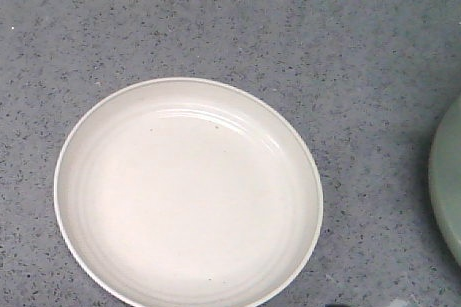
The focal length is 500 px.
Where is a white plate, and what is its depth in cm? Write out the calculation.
Position in the image: (188, 194)
Edge pixels: (54, 198), (321, 198)
Size in the image = 321 − 54 = 267 px
Real size ≈ 19.3 cm
Depth = focal length × real size / size in the image = 500 × 19.3 / 267 = 36.1 cm
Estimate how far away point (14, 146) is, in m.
0.397
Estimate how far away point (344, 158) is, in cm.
41.4
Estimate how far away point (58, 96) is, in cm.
41.8
